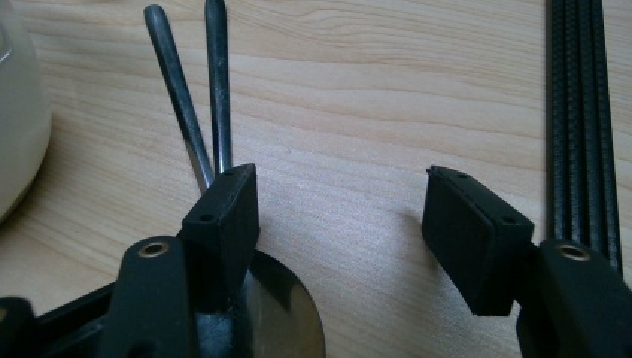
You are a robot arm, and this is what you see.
The depth at pixel (291, 225) is 10.8 centimetres.
Pixel (248, 225) appears at a camera distance of 8.3 centimetres.
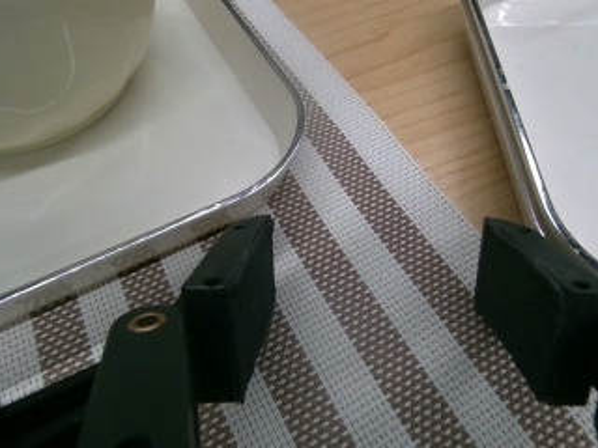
The depth at pixel (154, 245) is 10.5 centimetres.
Pixel (503, 172) appears at a camera distance of 12.3 centimetres.
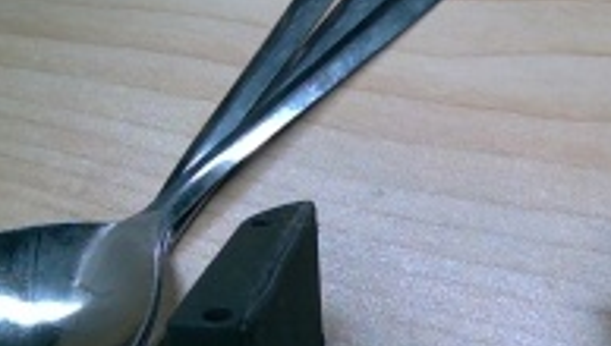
The depth at pixel (155, 23) is 15.2 centimetres.
Pixel (99, 1) appears at a camera distance of 15.8 centimetres.
